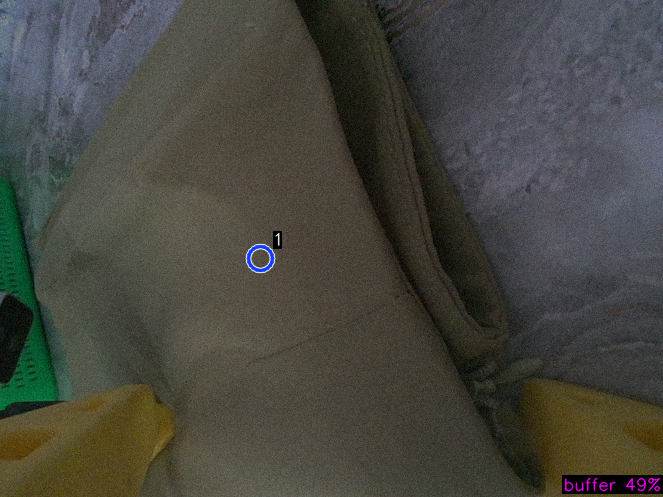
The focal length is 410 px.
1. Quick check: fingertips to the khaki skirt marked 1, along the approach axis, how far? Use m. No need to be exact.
0.07
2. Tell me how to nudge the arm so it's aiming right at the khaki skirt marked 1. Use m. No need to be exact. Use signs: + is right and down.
-0.03, 0.00
